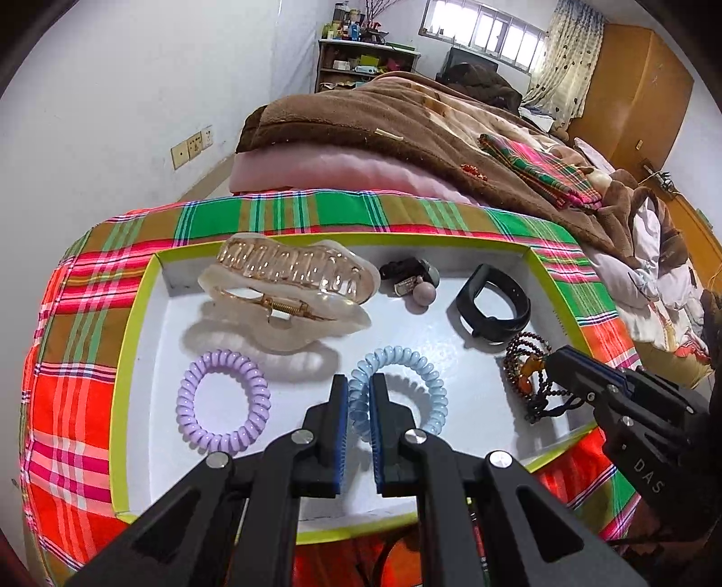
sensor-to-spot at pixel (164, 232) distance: 18.4 centimetres
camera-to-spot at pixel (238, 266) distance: 11.8 centimetres
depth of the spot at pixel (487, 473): 6.1 centimetres
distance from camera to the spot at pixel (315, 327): 14.3 centimetres
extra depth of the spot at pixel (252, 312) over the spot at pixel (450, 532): 10.0 centimetres
